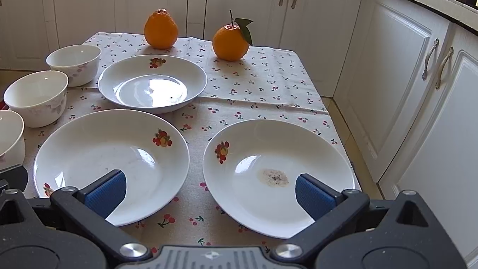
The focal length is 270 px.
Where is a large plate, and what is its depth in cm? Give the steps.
Pixel: (156, 85)
Edge pixels: (98, 81), (205, 87)
Size in the image = √((205 − 98)² + (87 − 81)²) = 107 px
True size ≈ 17.8 cm
Depth = focal length × true size / size in the image = 270 × 17.8 / 107 = 44.9 cm
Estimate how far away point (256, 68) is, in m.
0.57
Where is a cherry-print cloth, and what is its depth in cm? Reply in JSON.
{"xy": [270, 85], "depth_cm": 51.7}
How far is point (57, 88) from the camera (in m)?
0.37
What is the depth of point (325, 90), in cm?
138.3
